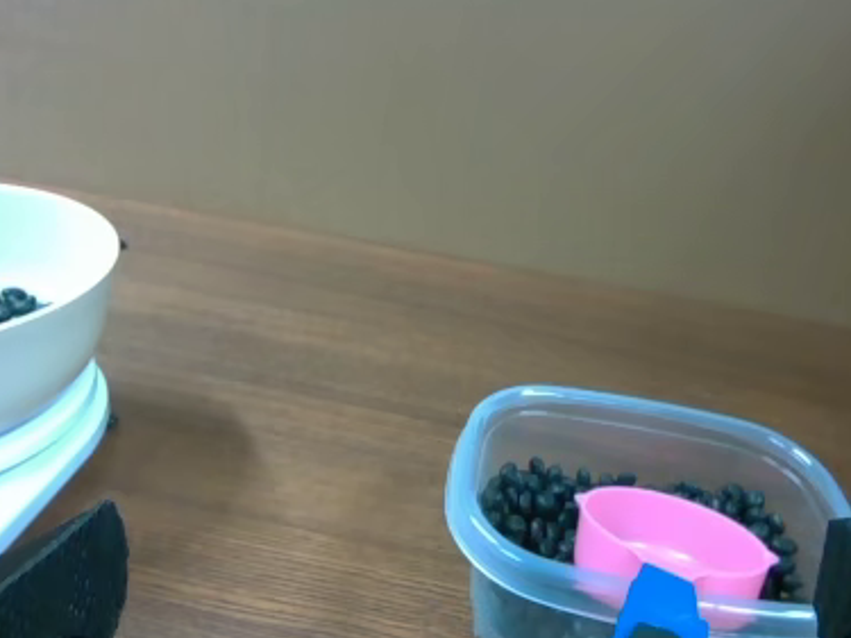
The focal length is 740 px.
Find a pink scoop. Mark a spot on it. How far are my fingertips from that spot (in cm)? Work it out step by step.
Where the fingertips would meet: pixel (483, 550), depth ≈ 9.5 cm
Pink scoop: pixel (616, 543), depth ≈ 26.5 cm
Ahead = object depth − fingertip depth = 26.5 − 9.5 = 17.0 cm
Right of the fingertips ≈ 4.8 cm
Down from the fingertips ≈ 6.0 cm
Straight-line distance = √(ahead² + right² + down²) = √(17.0² + 4.8² + 6.0²) = 18.7 cm
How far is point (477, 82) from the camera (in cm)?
58.1
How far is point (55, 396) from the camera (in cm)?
31.7
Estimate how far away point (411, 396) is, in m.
0.448
